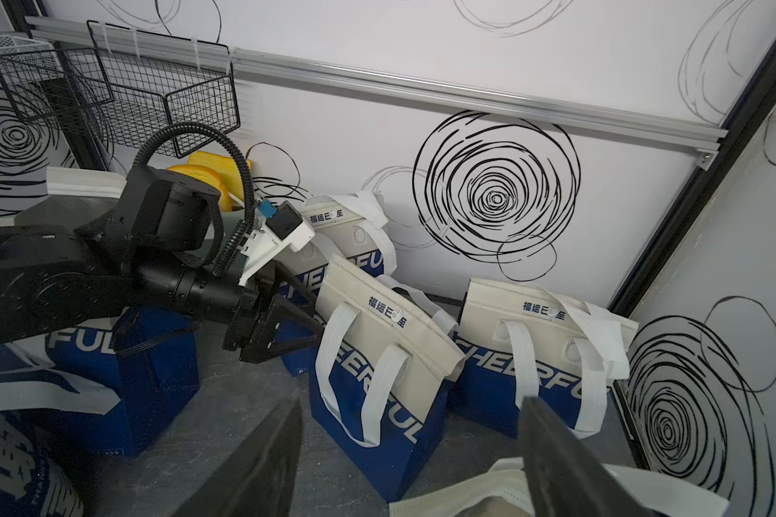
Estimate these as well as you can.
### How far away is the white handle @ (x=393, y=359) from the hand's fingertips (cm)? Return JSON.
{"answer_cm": 24.0}

